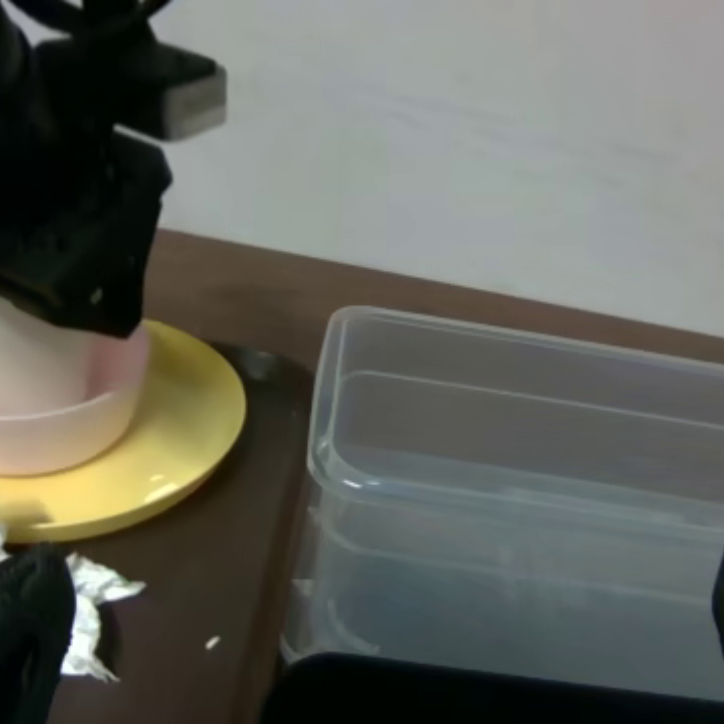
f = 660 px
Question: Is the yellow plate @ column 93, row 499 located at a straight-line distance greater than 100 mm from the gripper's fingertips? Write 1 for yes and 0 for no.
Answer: 1

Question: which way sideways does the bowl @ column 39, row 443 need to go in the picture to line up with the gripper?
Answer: Right

